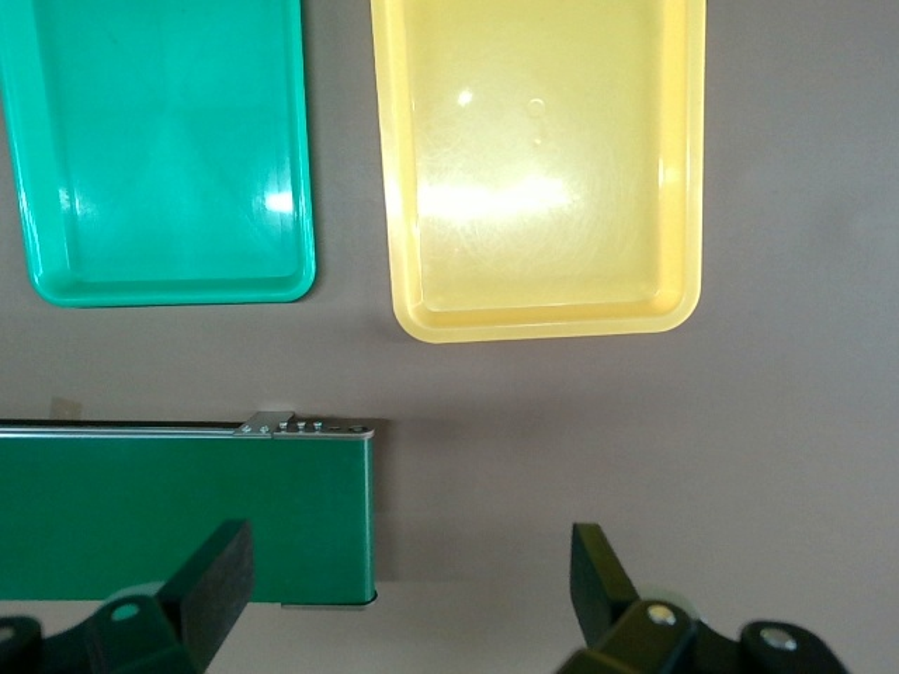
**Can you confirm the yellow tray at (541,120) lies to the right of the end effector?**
Yes

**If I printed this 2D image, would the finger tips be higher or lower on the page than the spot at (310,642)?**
Higher

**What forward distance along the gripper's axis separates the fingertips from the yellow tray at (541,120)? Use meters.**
Roughly 0.329 m

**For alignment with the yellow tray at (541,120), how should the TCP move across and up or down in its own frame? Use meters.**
0.090 m to the right and 0.212 m up

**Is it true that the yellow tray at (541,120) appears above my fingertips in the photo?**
Yes

